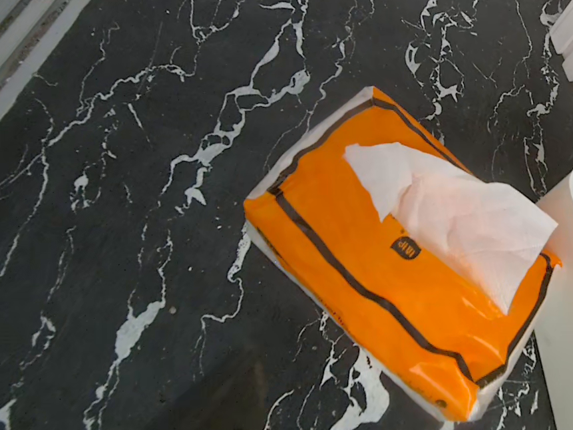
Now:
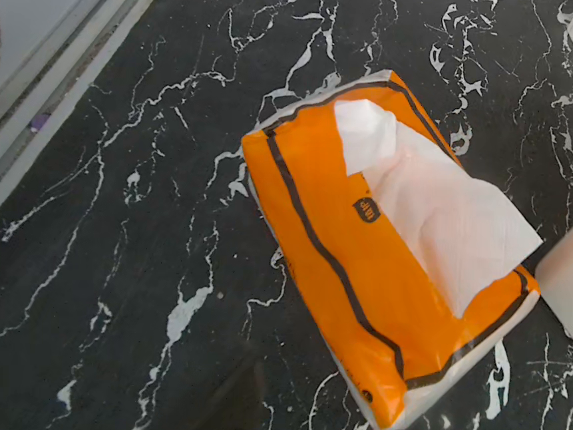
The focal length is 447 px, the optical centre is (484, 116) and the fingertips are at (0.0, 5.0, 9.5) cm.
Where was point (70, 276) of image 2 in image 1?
[9, 288]
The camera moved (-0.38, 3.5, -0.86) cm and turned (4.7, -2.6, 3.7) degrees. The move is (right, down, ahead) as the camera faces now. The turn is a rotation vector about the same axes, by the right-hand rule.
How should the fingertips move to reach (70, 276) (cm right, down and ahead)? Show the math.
In image 1: (9, 288)
Lens distortion: small
Corrected for the turn = (9, 288) rotated by (-4.7, 2.6, -3.7) degrees = (47, 352)
Disparity in y = 352 - 276 = 76 px
Pixels from centre = 352 - 116 = 236 px
Depth = (focal length * move down - pixels from centre * move ahead) / disparity = (447 * 3.5 - 236 * (-0.86)) / 76 = (1564.5 - (-202.96)) / 76 = 1767.46 / 76 = 23.3 cm
Right of the camera: about -21.7 cm
Down from the camera: about 7.8 cm
From the fingertips = (right, down, depth) - fingertips = (-21.7, 7.8, 23.3) - (0.0, 5.0, 9.5) = (-21.7, 2.8, 13.8) cm
Is that point where the fingertips would close? no
